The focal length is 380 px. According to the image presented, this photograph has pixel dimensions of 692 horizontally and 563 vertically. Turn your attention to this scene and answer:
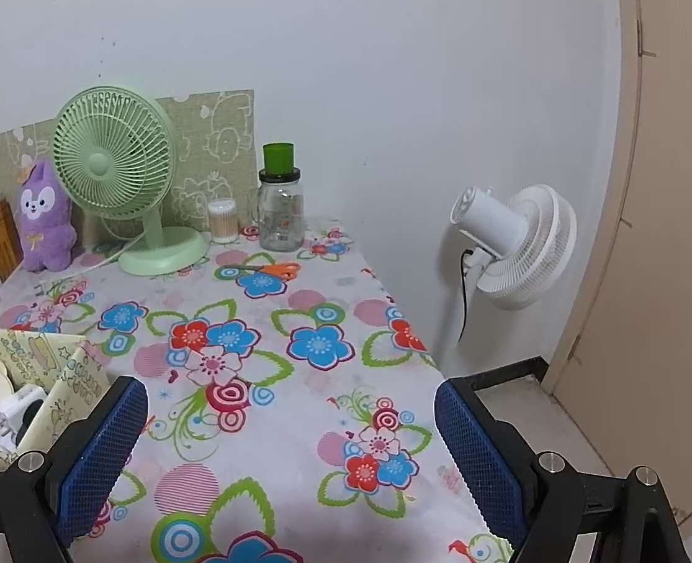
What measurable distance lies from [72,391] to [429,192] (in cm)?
80.2

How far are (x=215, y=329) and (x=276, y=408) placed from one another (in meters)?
0.159

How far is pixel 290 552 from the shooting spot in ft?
0.785

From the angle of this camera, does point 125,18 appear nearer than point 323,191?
Yes

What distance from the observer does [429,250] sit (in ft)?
3.100

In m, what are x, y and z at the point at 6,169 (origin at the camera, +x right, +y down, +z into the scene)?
(-0.702, -0.240, 0.540)

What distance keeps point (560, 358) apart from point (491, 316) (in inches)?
16.47

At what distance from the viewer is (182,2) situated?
20.35 inches

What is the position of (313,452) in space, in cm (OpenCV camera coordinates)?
(-2.6, 15.7, 32.7)

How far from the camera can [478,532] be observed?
0.256 m

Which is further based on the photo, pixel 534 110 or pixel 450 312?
pixel 450 312

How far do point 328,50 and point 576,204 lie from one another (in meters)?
0.863

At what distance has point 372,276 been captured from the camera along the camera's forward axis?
0.613 meters

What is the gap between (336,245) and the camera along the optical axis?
710mm

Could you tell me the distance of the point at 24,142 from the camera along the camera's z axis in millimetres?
533

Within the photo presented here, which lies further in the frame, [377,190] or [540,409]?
[540,409]

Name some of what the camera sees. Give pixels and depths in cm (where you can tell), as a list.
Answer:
- green desk fan [120,173]: 45.5 cm
- flowered table [293,410]: 37.1 cm
- purple plush [45,217]: 54.1 cm
- white floor fan [516,242]: 74.9 cm
- glass jar [280,207]
- yellow cartoon-print storage box [69,384]: 25.3 cm

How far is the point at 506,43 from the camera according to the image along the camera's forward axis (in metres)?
0.720
